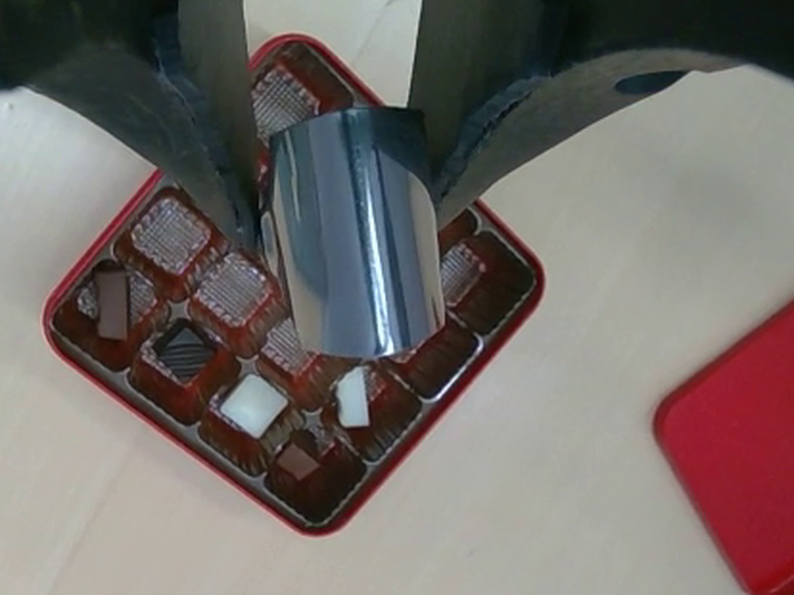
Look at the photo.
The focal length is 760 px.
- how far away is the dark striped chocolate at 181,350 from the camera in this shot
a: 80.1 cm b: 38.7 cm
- b
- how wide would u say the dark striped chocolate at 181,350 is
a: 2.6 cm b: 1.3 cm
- a
